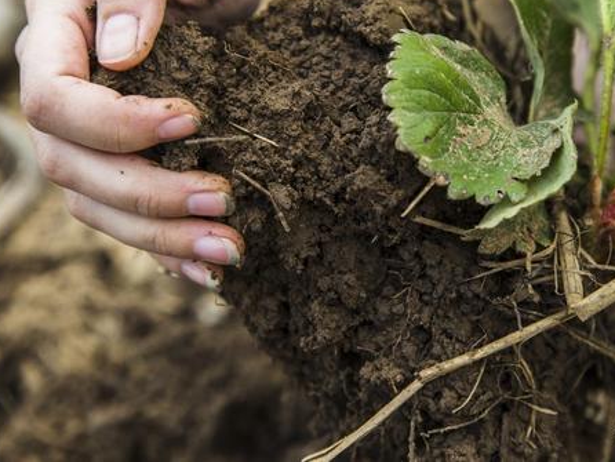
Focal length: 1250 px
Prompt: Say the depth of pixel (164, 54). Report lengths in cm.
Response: 40.9

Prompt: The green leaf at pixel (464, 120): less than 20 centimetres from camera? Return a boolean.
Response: false

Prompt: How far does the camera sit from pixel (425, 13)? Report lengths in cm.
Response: 43.7

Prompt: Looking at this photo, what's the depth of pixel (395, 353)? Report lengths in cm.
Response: 40.9

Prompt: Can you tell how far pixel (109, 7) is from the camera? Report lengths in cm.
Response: 40.5

